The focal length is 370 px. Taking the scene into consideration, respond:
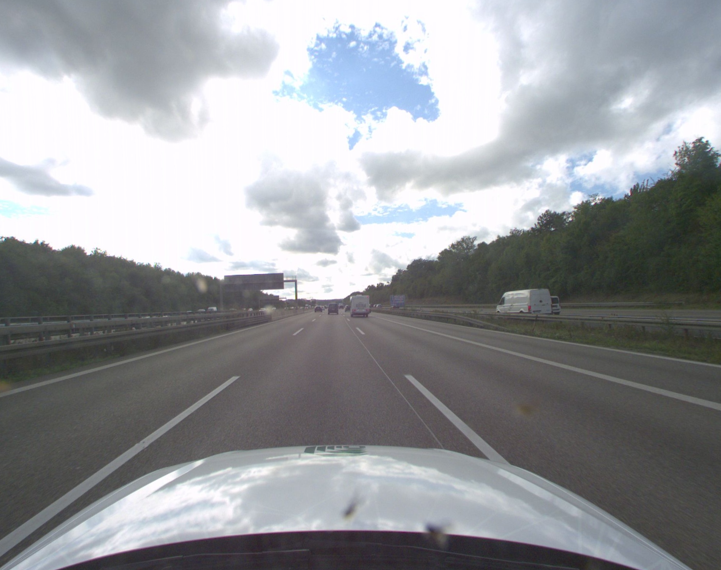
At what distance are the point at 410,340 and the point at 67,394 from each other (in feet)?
40.6

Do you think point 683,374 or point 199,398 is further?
point 683,374

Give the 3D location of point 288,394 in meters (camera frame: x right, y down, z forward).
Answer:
(-1.27, 1.87, 6.27)

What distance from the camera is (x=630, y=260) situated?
1832 inches

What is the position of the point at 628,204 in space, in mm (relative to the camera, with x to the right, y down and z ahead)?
(39571, -11655, 60126)

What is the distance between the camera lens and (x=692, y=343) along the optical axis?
14.4 meters

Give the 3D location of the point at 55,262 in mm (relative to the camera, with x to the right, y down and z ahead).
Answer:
(-63678, -4621, 72845)

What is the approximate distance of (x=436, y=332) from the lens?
812 inches

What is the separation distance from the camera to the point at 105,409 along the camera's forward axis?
524 centimetres

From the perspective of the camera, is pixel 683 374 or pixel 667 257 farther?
pixel 667 257

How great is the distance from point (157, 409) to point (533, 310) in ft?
100

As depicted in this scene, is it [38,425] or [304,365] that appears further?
[304,365]

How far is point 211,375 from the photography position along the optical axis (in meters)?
8.01

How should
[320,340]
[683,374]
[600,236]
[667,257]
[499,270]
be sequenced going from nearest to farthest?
[683,374] → [320,340] → [667,257] → [600,236] → [499,270]

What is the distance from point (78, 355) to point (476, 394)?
11.1 m

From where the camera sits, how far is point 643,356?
10960mm

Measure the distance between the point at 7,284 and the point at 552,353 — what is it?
7951cm

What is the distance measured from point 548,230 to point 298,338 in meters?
67.6

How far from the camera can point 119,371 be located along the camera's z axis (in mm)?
8540

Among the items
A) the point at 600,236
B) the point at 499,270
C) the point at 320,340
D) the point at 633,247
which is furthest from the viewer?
the point at 499,270

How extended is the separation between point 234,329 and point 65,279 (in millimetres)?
66597

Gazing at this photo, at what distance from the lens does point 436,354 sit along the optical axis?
450 inches

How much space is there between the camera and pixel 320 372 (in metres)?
8.39
